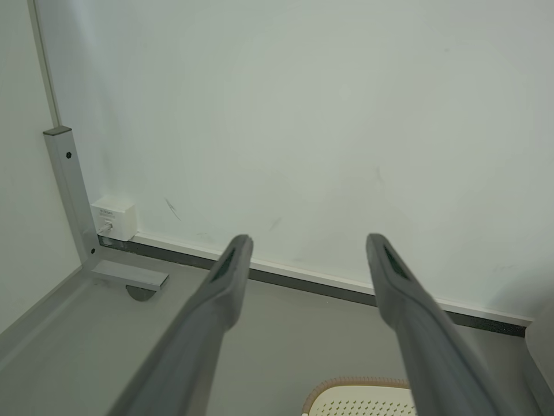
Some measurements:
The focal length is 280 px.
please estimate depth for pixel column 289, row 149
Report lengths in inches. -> approx. 23.8 inches
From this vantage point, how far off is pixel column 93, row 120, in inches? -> approx. 26.5 inches
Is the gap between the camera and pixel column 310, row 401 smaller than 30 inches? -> yes
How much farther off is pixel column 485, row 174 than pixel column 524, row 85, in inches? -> approx. 3.2 inches
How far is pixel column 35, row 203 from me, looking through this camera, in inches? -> approx. 20.8 inches
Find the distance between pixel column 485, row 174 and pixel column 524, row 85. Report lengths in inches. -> approx. 6.7 inches
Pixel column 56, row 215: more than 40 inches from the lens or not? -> no
